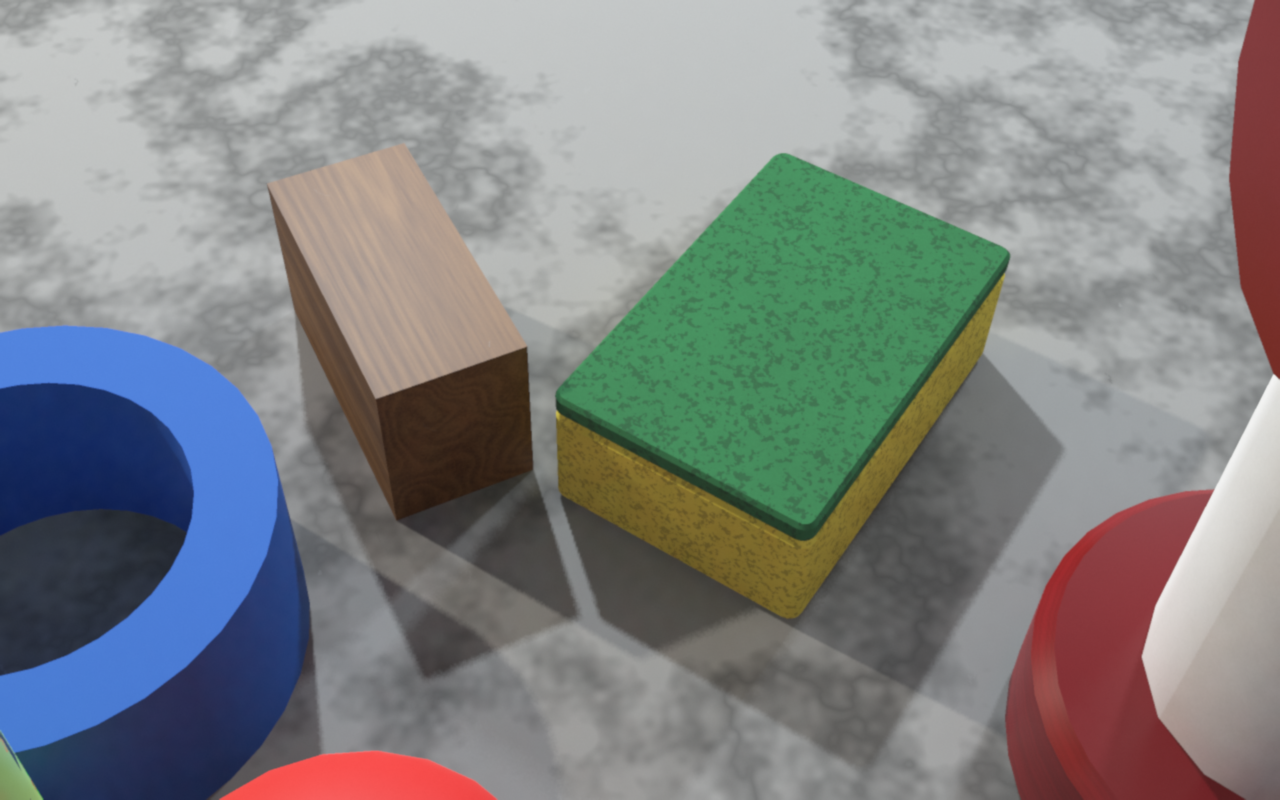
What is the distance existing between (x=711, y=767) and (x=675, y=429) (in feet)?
0.250

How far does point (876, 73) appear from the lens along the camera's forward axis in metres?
0.501

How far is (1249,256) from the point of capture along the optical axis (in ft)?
0.774

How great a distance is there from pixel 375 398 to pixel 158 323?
0.108 metres

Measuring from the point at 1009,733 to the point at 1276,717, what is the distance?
2.78 inches

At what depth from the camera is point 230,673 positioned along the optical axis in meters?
0.315

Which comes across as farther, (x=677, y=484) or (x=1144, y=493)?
(x=1144, y=493)

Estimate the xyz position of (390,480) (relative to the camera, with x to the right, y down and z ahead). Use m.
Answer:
(-0.060, 0.019, 0.369)

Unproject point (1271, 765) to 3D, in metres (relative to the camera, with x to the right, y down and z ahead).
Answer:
(0.119, 0.069, 0.289)

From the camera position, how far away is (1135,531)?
0.341 m

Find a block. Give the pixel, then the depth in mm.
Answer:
(405, 329), 360 mm

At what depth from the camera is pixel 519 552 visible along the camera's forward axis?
0.376 metres

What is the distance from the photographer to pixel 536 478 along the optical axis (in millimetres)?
391

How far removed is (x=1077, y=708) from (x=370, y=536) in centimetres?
17.2

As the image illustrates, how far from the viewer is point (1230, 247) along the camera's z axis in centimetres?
45.2

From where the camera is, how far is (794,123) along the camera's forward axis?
48.4 centimetres

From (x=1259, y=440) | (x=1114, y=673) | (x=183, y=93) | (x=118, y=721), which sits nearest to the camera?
(x=1259, y=440)

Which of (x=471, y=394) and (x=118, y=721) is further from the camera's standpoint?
(x=471, y=394)
